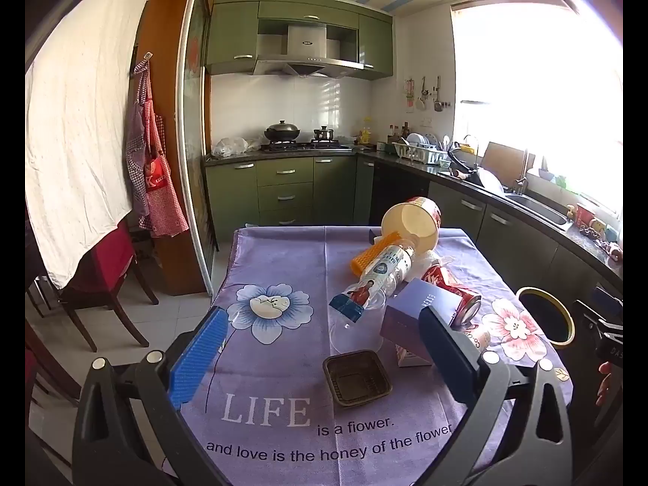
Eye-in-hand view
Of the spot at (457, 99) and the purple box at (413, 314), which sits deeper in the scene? spot at (457, 99)
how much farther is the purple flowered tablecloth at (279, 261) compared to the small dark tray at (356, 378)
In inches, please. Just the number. 9.4
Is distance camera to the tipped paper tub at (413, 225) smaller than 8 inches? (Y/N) N
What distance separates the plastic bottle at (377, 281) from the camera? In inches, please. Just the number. 10.7
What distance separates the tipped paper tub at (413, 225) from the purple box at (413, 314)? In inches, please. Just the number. 10.6
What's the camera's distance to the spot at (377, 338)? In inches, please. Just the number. 12.5
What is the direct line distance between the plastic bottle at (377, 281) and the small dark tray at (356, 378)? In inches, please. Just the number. 5.1
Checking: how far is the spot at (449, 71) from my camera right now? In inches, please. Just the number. 50.5
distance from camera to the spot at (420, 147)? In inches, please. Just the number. 58.8
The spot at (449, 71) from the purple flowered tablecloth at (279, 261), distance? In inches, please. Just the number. 80.4
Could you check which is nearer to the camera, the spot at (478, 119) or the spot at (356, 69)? spot at (478, 119)
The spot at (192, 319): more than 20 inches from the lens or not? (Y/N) Y
